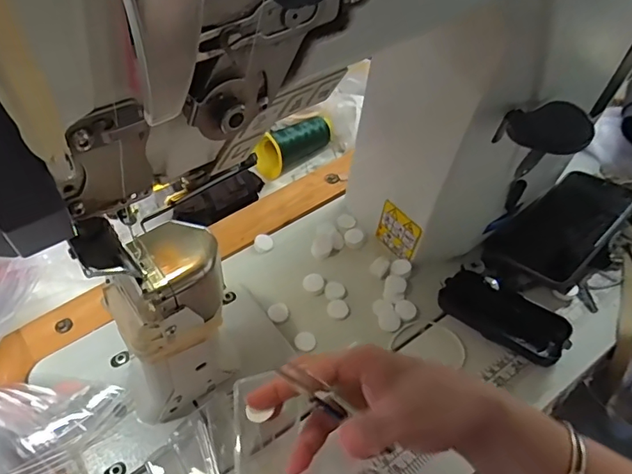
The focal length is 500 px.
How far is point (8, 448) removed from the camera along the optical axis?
36.2 cm

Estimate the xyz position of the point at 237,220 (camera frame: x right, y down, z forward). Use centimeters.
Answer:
(-9.3, -1.9, 56.9)

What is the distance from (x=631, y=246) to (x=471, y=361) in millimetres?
230

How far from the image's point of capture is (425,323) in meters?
0.493

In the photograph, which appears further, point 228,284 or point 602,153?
point 602,153

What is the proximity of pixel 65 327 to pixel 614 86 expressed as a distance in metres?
0.548

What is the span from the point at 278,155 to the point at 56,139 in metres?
0.468

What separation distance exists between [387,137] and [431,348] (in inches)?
7.92

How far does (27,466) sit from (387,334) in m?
0.325

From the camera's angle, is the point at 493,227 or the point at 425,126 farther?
the point at 493,227

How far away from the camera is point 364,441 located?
267 millimetres

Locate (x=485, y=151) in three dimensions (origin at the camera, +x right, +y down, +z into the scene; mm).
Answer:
(135, -69, 420)

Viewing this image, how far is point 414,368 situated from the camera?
0.325 metres

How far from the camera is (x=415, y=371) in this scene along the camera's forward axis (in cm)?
32.4

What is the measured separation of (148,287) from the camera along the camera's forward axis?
287 millimetres

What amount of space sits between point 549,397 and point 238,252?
0.316 meters

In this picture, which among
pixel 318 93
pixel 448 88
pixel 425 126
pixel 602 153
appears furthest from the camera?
pixel 602 153

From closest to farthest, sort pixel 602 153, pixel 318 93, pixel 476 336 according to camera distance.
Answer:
pixel 318 93, pixel 476 336, pixel 602 153

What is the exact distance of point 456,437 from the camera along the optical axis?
1.008 feet

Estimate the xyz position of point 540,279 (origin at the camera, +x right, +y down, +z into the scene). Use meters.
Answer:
(0.217, 0.042, 0.512)

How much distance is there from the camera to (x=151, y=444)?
15.29 inches

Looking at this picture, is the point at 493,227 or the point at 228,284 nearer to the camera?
the point at 228,284

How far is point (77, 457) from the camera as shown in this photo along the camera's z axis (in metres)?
0.376
